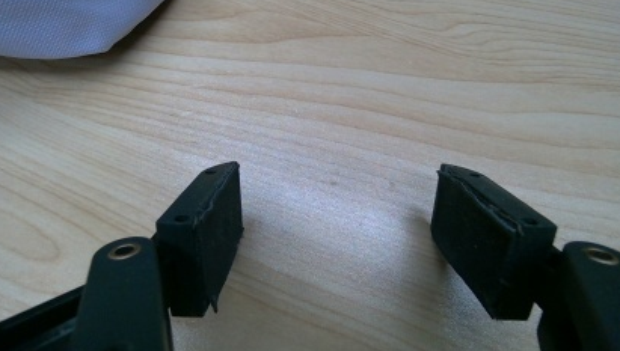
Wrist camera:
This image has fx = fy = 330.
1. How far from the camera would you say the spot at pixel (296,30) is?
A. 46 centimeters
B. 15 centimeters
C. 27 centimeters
B.
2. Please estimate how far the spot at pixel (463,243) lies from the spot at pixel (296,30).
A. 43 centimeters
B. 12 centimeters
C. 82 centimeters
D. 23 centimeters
B.
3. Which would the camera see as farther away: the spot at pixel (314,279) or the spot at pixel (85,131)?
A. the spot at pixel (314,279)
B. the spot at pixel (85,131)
B.
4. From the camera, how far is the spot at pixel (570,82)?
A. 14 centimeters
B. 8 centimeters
A.
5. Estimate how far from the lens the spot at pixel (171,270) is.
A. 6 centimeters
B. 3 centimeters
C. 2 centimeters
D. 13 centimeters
A.
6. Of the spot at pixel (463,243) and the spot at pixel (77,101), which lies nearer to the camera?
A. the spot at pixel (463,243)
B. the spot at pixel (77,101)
A.
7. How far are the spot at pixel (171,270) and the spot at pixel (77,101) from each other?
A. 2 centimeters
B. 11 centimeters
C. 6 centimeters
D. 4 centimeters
B.
